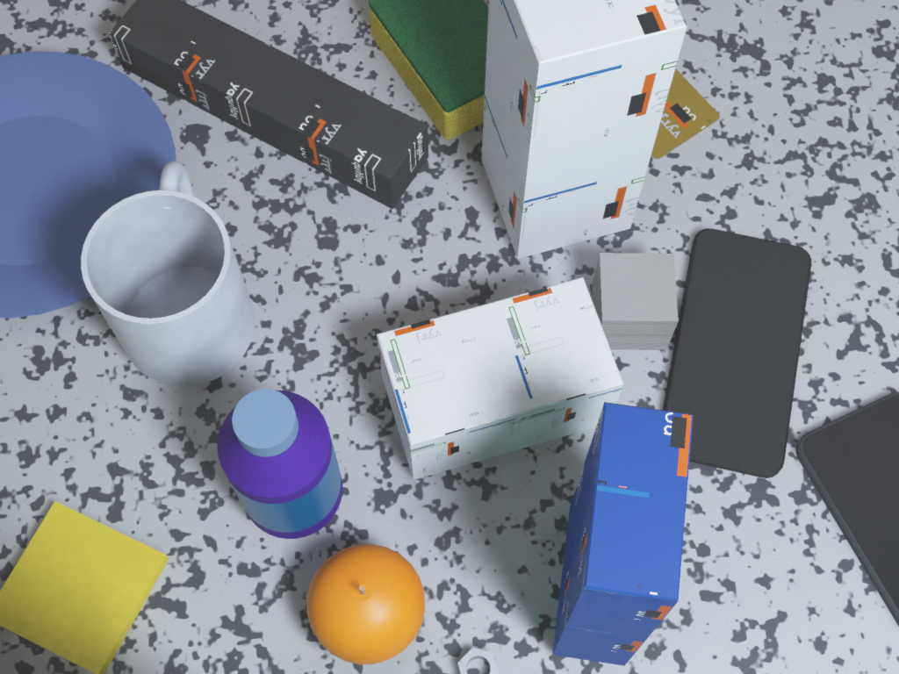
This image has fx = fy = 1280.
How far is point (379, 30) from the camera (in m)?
0.81
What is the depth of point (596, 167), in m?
0.70
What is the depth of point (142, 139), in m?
0.79
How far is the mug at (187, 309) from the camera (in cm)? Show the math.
Actual size ≈ 11.6 cm
Edges: (121, 201), (226, 372)
Apparent size = √((226 - 121)² + (372 - 201)²) = 201 px
Distance = focal length · actual size / apparent size = 1280 · 11.6 / 201 = 73.9 cm
